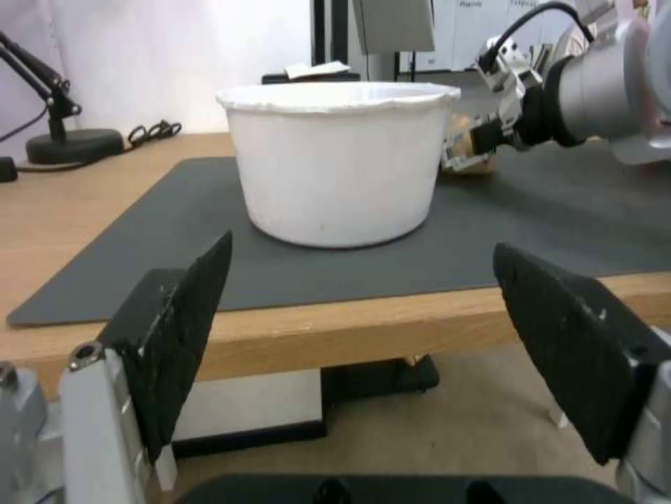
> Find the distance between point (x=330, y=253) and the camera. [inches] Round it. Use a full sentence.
Point (x=330, y=253) sits 12 inches from the camera.
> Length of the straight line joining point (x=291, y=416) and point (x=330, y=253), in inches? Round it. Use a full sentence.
Taking depth into account, point (x=291, y=416) and point (x=330, y=253) are 35 inches apart.
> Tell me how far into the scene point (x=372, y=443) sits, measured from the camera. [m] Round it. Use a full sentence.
From the lens, point (x=372, y=443) is about 1.11 meters away.
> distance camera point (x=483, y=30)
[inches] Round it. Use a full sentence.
The camera sees point (x=483, y=30) at a depth of 109 inches.
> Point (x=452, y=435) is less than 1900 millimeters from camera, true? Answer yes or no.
yes
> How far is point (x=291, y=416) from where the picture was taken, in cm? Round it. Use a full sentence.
From the lens, point (x=291, y=416) is about 110 centimeters away.
